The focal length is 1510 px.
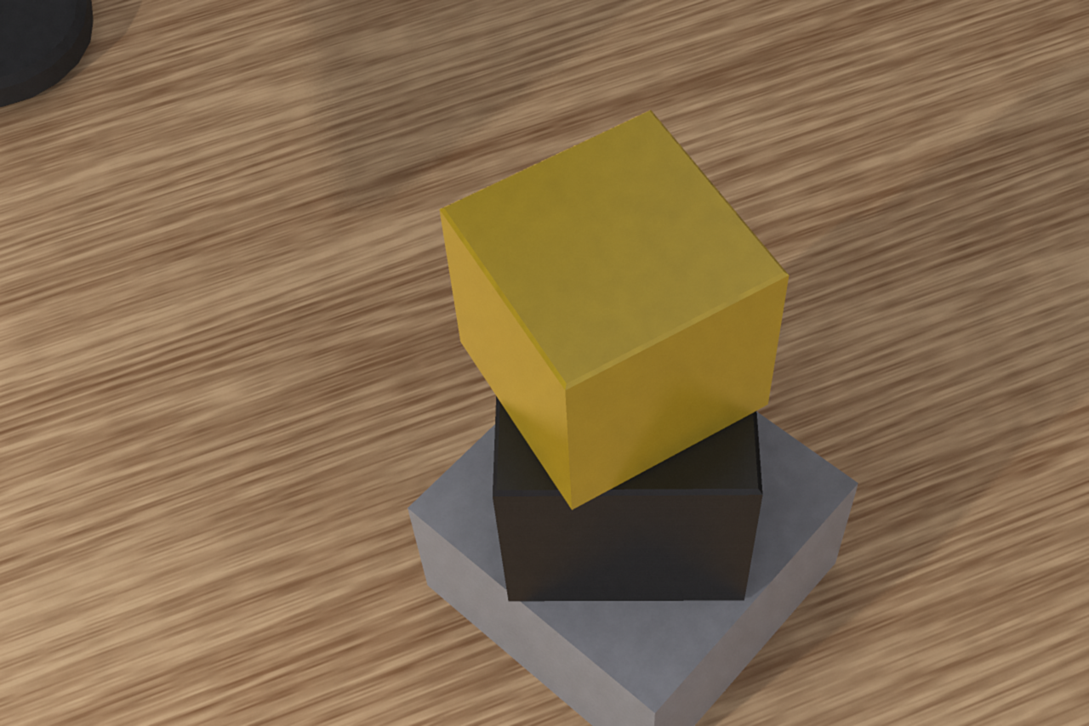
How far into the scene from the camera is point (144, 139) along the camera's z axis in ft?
1.274

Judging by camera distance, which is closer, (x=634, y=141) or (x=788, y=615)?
(x=634, y=141)

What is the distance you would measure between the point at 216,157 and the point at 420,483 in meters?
0.110

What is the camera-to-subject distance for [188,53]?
40.4 cm

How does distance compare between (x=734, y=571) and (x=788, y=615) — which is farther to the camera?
(x=788, y=615)

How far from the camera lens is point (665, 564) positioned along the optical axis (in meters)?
0.261

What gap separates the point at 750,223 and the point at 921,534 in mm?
89

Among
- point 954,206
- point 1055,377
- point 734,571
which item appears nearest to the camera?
point 734,571

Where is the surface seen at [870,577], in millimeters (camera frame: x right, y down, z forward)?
(68, 45, 315)

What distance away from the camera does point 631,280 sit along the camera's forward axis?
21.6 cm

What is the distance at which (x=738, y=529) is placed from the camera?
249 mm

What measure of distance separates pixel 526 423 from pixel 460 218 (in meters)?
0.036

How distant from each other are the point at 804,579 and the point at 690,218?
106 millimetres

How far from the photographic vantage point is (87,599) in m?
0.319

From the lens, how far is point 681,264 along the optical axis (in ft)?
0.711

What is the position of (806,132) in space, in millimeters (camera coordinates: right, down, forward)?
(66, -58, 380)

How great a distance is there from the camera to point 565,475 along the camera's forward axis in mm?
230

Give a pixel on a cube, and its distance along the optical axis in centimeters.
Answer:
(614, 304), 21.3 centimeters
